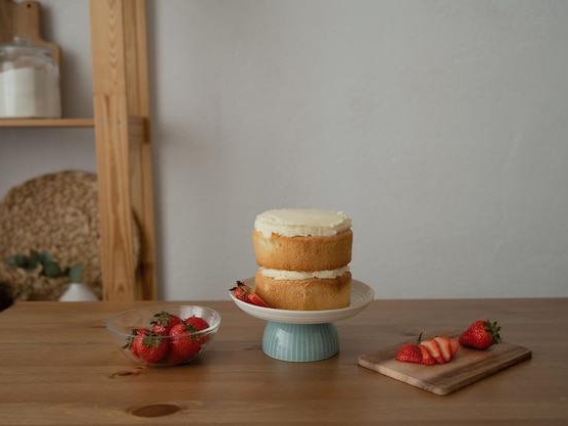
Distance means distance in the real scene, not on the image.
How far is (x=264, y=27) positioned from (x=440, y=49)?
0.55m

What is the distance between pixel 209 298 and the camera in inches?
79.4

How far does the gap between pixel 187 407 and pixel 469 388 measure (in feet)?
1.44

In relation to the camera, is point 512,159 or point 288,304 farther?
point 512,159

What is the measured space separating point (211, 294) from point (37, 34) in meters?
0.96

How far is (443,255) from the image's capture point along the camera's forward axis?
1993 mm

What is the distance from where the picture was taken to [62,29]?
1898 millimetres

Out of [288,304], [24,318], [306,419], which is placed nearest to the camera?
[306,419]

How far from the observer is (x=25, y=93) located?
1.68 m

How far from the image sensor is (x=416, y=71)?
1.90 meters

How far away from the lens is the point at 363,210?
6.45 ft

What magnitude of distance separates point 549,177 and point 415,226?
45 centimetres

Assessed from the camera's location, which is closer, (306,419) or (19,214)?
(306,419)

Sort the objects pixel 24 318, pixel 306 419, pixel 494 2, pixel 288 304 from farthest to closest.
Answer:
pixel 494 2, pixel 24 318, pixel 288 304, pixel 306 419

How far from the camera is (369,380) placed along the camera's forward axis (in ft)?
3.27

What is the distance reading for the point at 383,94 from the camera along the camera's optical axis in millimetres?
1914

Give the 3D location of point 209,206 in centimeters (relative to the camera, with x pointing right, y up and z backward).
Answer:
(-24, 2, -197)

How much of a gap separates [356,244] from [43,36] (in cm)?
116

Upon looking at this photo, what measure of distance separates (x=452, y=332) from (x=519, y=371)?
186 millimetres

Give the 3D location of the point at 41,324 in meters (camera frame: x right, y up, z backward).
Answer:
(-0.51, -0.23, -1.30)

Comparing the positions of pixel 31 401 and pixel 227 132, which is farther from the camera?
pixel 227 132

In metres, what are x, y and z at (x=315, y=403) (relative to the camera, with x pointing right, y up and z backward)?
(0.05, -0.28, -0.92)

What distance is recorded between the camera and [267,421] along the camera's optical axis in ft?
2.84
